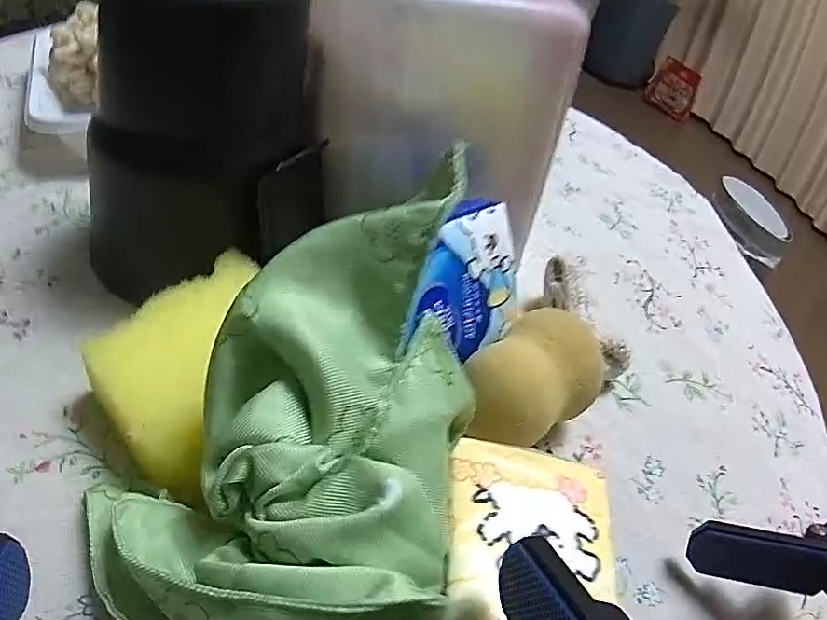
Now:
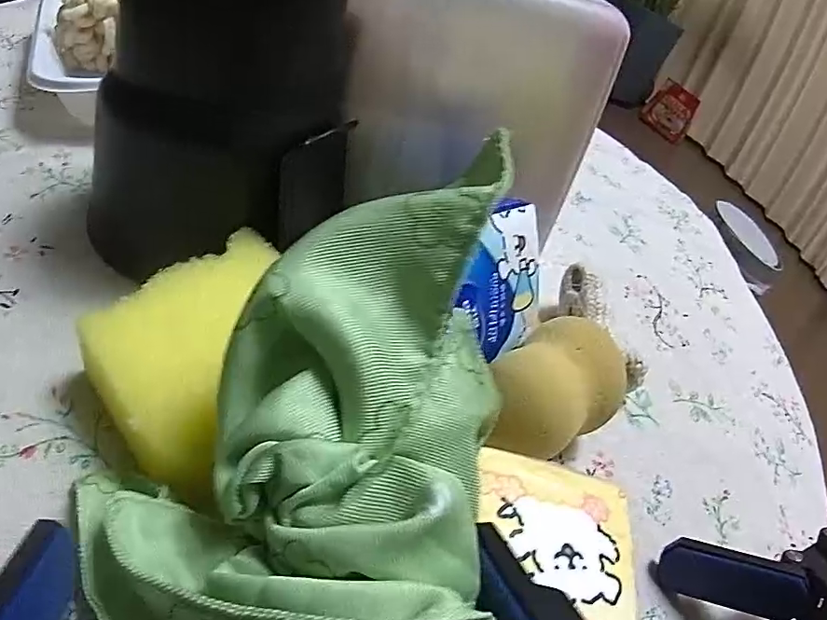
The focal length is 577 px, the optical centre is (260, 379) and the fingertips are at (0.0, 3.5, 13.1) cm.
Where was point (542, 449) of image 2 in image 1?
[521, 437]
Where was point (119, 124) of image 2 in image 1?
[108, 163]
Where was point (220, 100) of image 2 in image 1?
[195, 136]
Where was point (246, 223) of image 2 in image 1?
[231, 244]
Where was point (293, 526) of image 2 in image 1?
[266, 520]
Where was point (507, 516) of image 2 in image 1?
[482, 500]
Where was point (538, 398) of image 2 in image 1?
[512, 389]
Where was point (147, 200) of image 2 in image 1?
[139, 231]
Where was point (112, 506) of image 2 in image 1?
[118, 508]
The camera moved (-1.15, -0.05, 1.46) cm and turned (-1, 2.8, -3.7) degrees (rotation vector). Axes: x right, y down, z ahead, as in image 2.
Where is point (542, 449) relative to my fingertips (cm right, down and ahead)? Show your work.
Same point in image 1: (521, 437)
Lens distortion: too large to triangulate
Estimated depth ~ 15.3 cm
Right of the camera ~ 8.2 cm
Down from the camera ~ 2.1 cm
Offset = (right, down, depth) - fingertips = (8.2, 2.1, 15.3) - (0.0, 3.5, 13.1) = (8.2, -1.4, 2.2) cm
Between the fingers? no
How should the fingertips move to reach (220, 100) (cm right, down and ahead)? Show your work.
Same point in image 1: (195, 136)
Lens distortion: noticeable, but triangulation still works here
With the camera's turn undone = (195, 136) rotated by (1, -2.8, 3.7) degrees = (182, 118)
Disparity in x = 182 - 220 = -38 px
Pixels from centre = 182 - 260 = -78 px
Depth = (focal length * move right - pixels from centre * move ahead) / disparity = (577 * (-1.15) - (-78) * 1.46) / (-38) = (-663.55 - (-113.88)) / (-38) = -549.67 / (-38) = 14.5 cm
Right of the camera ~ -1.1 cm
Down from the camera ~ -7.6 cm
Offset = (right, down, depth) - fingertips = (-1.1, -7.6, 14.5) - (0.0, 3.5, 13.1) = (-1.1, -11.1, 1.4) cm
Between the fingers? no
